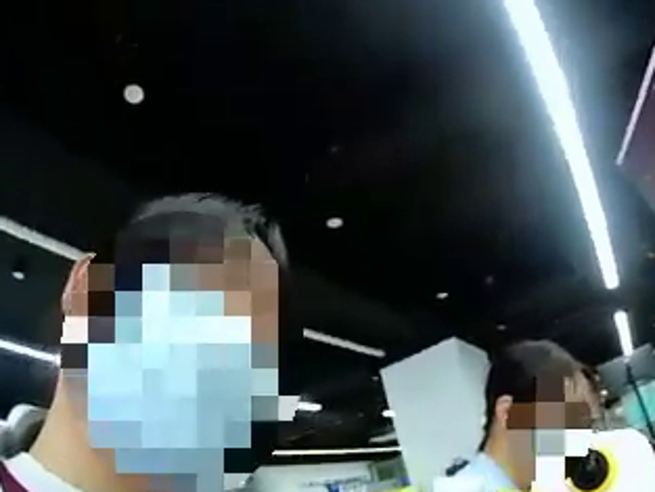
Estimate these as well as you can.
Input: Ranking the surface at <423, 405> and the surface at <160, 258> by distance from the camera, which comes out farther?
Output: The surface at <423, 405> is more distant.
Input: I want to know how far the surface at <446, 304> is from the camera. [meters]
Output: That's 4.16 m.
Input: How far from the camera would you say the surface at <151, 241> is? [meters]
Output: It's roughly 0.30 m from the lens.
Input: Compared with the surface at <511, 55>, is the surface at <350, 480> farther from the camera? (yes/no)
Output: yes
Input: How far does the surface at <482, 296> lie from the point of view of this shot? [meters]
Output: 4.12 m from the camera.
